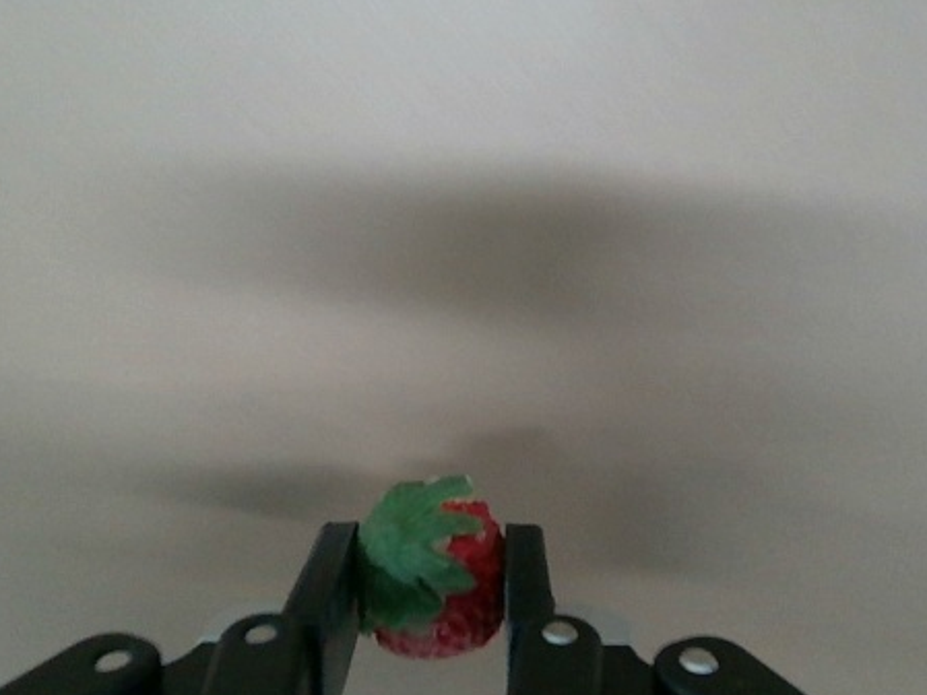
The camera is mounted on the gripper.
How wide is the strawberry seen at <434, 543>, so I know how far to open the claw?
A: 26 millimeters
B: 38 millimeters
A: 26 millimeters

